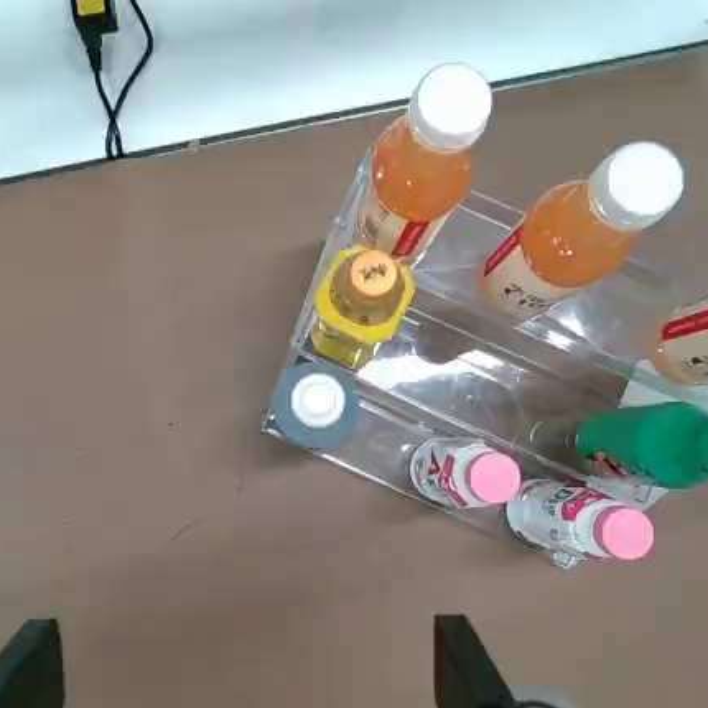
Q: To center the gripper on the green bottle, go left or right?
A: Right
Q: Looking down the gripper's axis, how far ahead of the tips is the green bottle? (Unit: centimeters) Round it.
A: 30 cm
